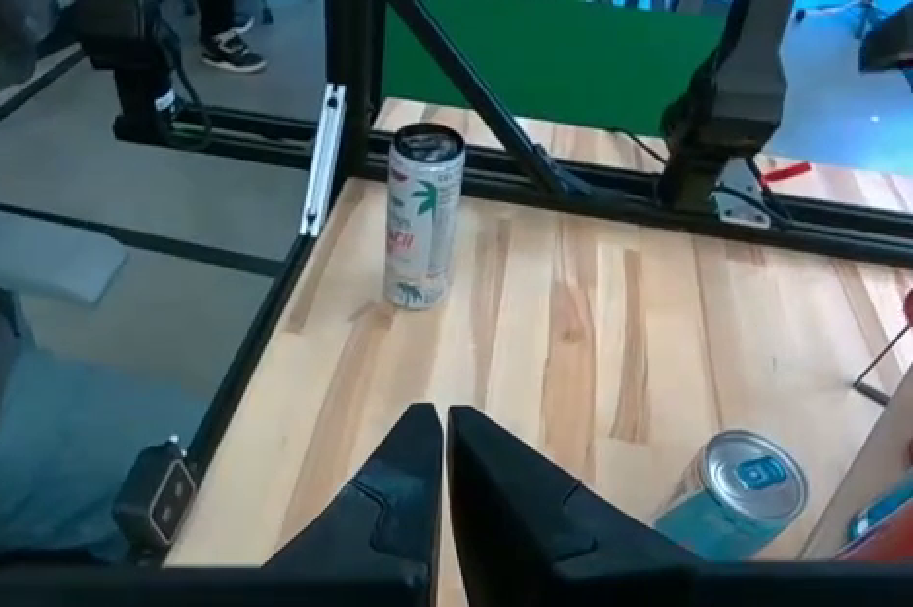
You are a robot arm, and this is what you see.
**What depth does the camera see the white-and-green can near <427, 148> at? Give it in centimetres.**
46.9 centimetres.

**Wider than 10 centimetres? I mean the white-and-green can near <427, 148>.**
Nope.

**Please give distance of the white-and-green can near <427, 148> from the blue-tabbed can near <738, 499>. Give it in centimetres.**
30.7 centimetres.

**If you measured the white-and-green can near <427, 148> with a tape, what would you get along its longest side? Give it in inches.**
6.3 inches.

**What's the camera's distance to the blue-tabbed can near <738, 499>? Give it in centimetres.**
31.0 centimetres.

